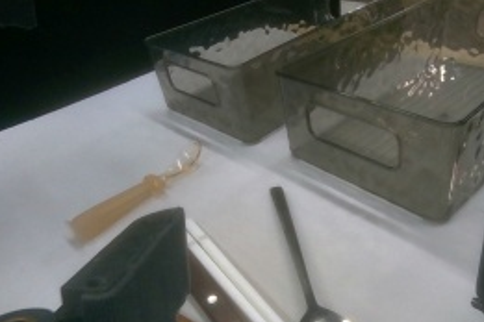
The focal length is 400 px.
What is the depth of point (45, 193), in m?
0.356
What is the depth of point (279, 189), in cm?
31.7
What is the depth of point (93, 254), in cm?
28.6
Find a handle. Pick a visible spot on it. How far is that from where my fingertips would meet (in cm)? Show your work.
Where the fingertips would meet: pixel (328, 227), depth ≈ 11.2 cm
Handle: pixel (99, 217), depth ≈ 30.6 cm
Forward = object depth − fingertip depth = 30.6 − 11.2 = 19.4 cm
Right of the fingertips ≈ -15.9 cm
Down from the fingertips ≈ 0.4 cm
Straight-line distance = √(forward² + right² + down²) = √(19.4² + (-15.9)² + 0.4²) = 25.1 cm
